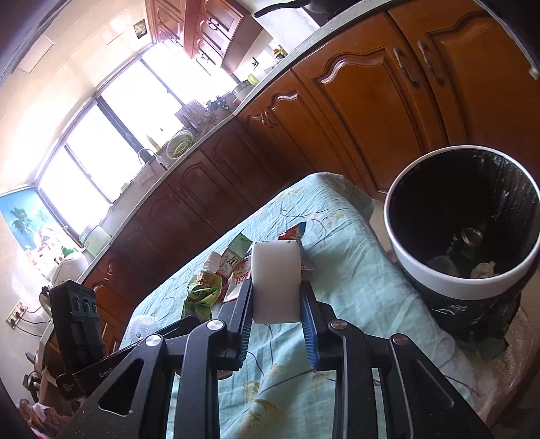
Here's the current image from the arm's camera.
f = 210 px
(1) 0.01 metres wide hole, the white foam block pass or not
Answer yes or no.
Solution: no
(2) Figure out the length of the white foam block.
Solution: 0.046 metres
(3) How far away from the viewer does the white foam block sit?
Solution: 0.112 metres
